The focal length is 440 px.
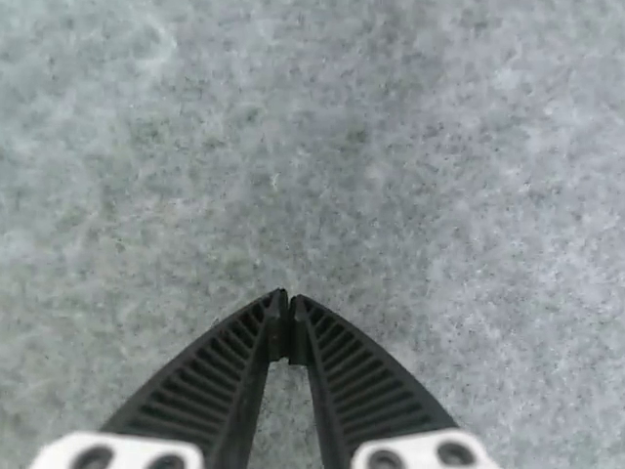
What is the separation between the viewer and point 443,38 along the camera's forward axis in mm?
149

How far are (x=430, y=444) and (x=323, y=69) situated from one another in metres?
0.114

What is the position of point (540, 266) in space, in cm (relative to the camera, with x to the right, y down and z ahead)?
(7.4, 1.1, 15.0)

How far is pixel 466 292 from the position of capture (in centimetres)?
14.6

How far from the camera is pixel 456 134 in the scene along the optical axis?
0.148 meters

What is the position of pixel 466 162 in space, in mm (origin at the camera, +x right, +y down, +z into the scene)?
(49, -24, 148)

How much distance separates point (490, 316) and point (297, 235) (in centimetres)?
6.9

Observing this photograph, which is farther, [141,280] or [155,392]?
[141,280]

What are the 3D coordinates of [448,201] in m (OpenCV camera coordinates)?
(0.042, -0.011, 0.147)

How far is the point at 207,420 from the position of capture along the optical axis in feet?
0.275

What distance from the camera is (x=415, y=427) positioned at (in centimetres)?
8.1

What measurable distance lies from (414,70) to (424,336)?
3.46 inches

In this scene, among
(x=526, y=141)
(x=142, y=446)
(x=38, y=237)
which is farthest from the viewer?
(x=526, y=141)

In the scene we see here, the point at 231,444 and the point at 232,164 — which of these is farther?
the point at 232,164

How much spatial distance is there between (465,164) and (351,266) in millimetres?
52

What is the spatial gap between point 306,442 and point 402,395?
6.2 cm

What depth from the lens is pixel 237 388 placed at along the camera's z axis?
9.1cm

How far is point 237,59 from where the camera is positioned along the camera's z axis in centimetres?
14.0

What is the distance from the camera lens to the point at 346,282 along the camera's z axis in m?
0.141

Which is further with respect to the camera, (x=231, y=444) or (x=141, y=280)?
(x=141, y=280)

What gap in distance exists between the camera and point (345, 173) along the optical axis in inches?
5.61

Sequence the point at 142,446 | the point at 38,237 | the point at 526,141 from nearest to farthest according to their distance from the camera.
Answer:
the point at 142,446 < the point at 38,237 < the point at 526,141

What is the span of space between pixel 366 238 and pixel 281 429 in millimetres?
65
